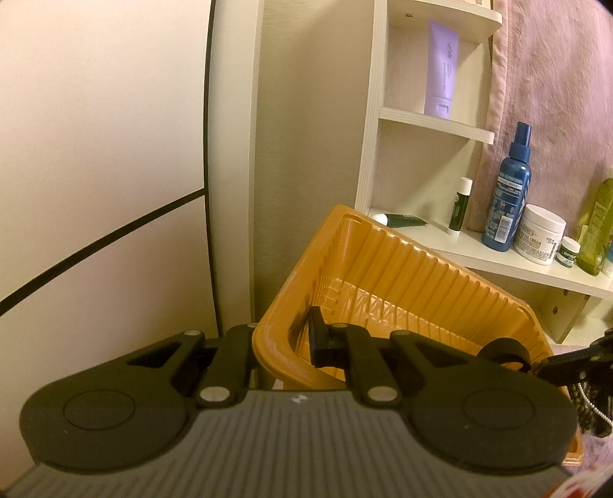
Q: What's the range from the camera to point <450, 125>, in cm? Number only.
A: 22.6
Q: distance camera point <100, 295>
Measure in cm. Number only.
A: 23.8
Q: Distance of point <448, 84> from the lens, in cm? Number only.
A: 22.9
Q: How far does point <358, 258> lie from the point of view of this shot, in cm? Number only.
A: 23.3
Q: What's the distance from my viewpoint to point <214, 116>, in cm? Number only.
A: 31.5
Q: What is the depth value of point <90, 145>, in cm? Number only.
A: 19.3
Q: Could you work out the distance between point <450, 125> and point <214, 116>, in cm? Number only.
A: 27.0
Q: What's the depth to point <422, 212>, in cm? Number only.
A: 35.6
